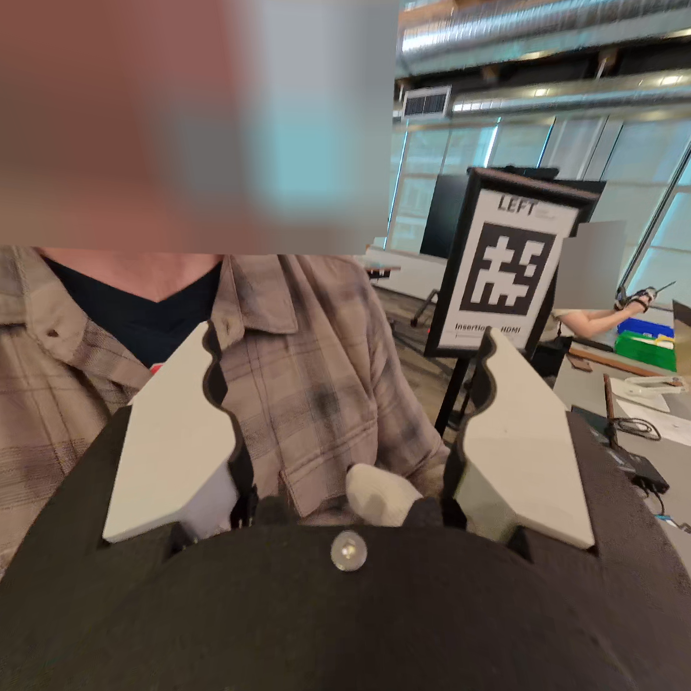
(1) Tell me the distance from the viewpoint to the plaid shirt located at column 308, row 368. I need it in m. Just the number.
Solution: 0.241
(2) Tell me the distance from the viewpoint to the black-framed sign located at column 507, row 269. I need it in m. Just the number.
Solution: 0.524
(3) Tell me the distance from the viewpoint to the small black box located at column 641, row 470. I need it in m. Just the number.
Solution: 0.667
